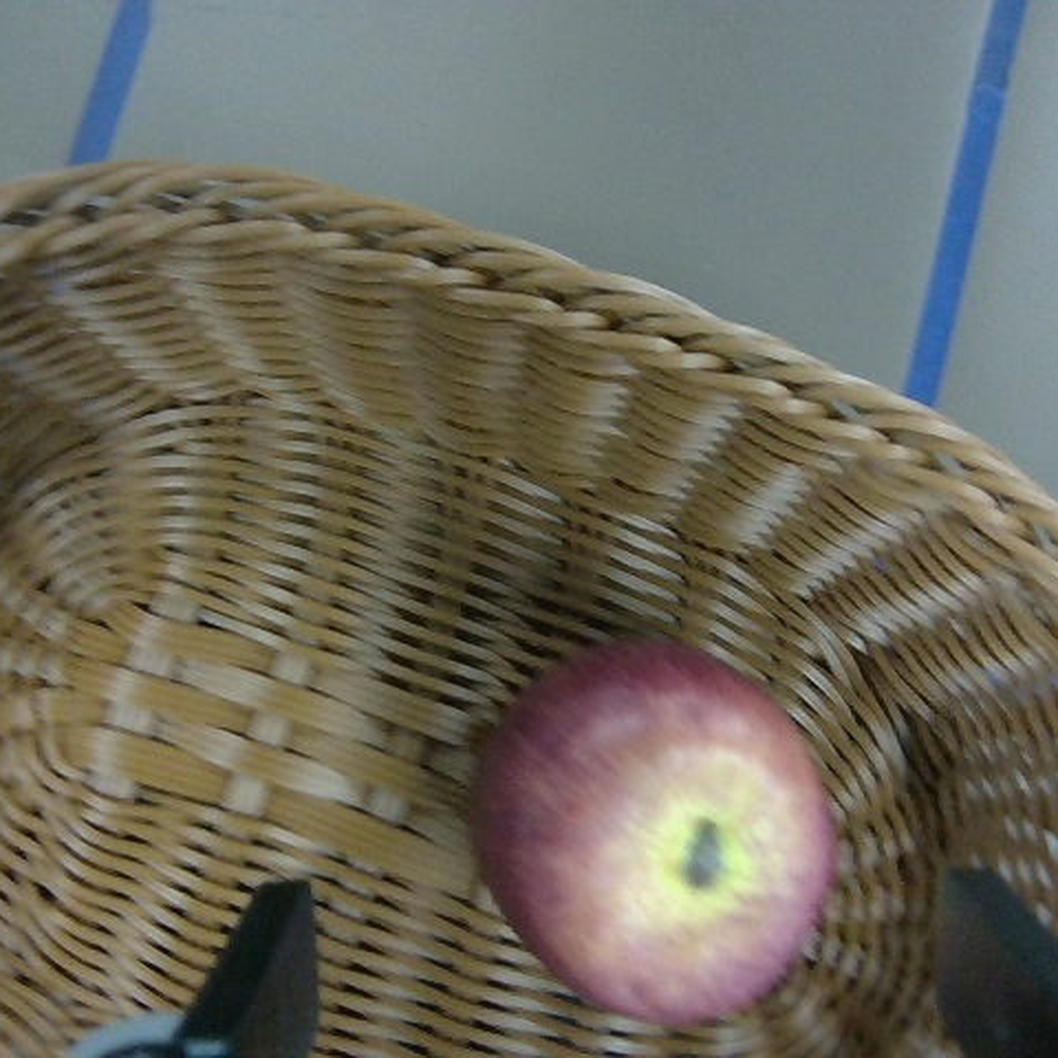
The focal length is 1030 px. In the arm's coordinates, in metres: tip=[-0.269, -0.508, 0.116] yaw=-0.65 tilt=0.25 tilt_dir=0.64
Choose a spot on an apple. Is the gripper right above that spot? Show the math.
Apple: pixel (655, 838)
Going straight down, the gripper lands at: (589, 844)
Offset right in the image ~ 0.013 m
Offset up in the image ~ 0.001 m
Image right, in the arm's axes = (cos(yaw), sin(yaw)) = (cos(-0.65), sin(-0.65)) = (0.796, -0.605)
Image up, in the arm's axes = (-sin(yaw), cos(yaw)) = (0.605, 0.796)
Move = offset right * image right + offset up * image up = 0.013 * (0.796, -0.605) + 0.001 * (0.605, 0.796) = (0.011, -0.007) m
Target = tip + move = (-0.269, -0.508) + (0.011, -0.007) = (-0.258, -0.515) m
Distance to move = sqrt(0.011**2 + (-0.007)**2) = 0.013 m
Lined up (within 0.02 m)? 0.013 < 0.02, so yes
